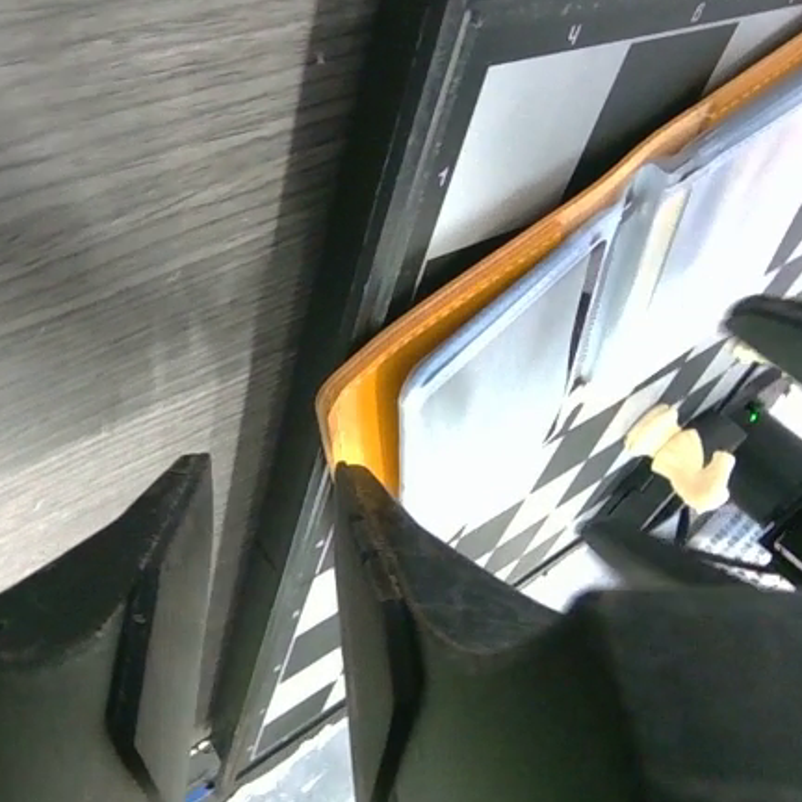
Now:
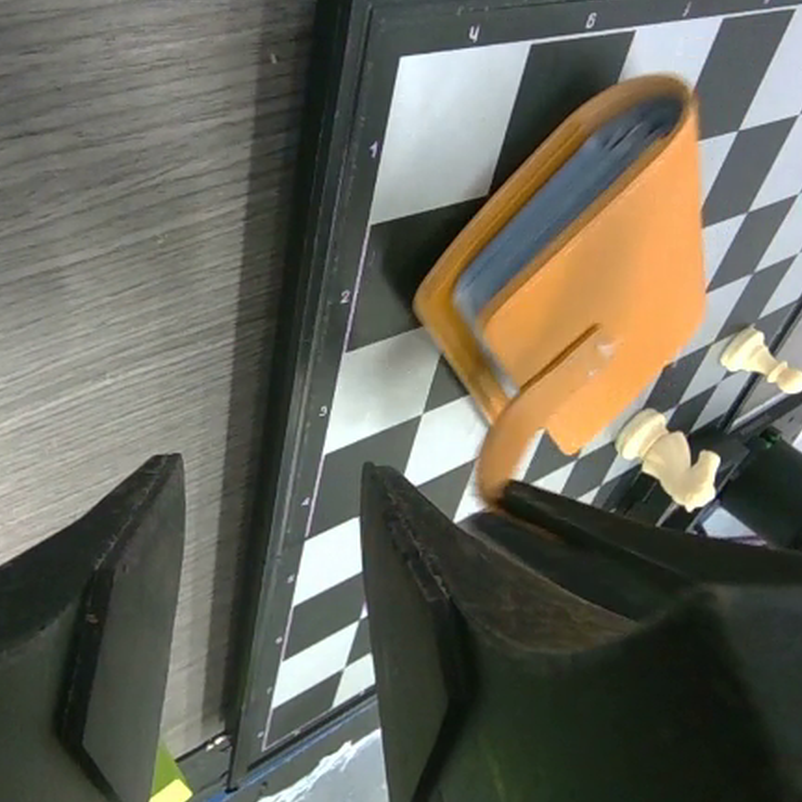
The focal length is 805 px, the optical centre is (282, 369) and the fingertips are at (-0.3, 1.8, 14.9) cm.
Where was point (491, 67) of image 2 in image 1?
[582, 74]
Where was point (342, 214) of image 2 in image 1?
[397, 249]
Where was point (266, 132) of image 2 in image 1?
[304, 145]
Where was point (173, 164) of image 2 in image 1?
[192, 190]
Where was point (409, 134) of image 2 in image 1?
[483, 157]
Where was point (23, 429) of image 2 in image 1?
[2, 496]
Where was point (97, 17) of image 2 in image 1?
[105, 13]
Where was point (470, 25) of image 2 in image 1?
[572, 24]
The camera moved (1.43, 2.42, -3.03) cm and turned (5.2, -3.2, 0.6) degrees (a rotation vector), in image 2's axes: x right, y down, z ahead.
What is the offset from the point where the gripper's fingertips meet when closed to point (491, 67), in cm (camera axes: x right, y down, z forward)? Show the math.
In image 1: (582, 74)
Lens distortion: small
Corrected for the turn = (582, 74) rotated by (-5.2, 3.2, -0.6) degrees = (622, 146)
Disparity in x = 622 − 491 = 131 px
Pixels from centre = 622 − 282 = 340 px
Depth = (focal length × move right − pixels from centre × move ahead) ÷ disparity = (805 × 1.43 − 340 × (-3.03)) ÷ 131 = (1151.15 − (-1030.2)) ÷ 131 = 2181.35 ÷ 131 = 16.7 cm
Right of the camera = (x − centre x) × depth ÷ focal length = (491 − 282) × 16.7 ÷ 805 = 4.3 cm
Down from the camera = (y − centre y) × depth ÷ focal length = (67 − 369) × 16.7 ÷ 805 = -6.3 cm
Offset = (right, down, depth) − fingertips = (4.3, -6.3, 16.7) − (-0.3, 1.8, 14.9) = (4.6, -8.1, 1.8) cm
Between the fingers? no
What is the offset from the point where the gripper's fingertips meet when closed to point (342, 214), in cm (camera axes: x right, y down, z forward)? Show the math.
In image 1: (397, 249)
Lens distortion: small
Corrected for the turn = (397, 249) rotated by (-5.2, 3.2, -0.6) degrees = (441, 321)
Disparity in y = 321 − 214 = 107 px
Pixels from centre = 321 − 369 = -48 px
Depth = (focal length × move down − pixels from centre × move ahead) ÷ disparity = (805 × 2.42 − (-48) × (-3.03)) ÷ 107 = (1948.1 − 145.44) ÷ 107 = 1802.66 ÷ 107 = 16.8 cm
Right of the camera = (x − centre x) × depth ÷ focal length = (342 − 282) × 16.8 ÷ 805 = 1.3 cm
Down from the camera = (y − centre y) × depth ÷ focal length = (214 − 369) × 16.8 ÷ 805 = -3.2 cm
Offset = (right, down, depth) − fingertips = (1.3, -3.2, 16.8) − (-0.3, 1.8, 14.9) = (1.6, -5.0, 1.9) cm
Between the fingers? no
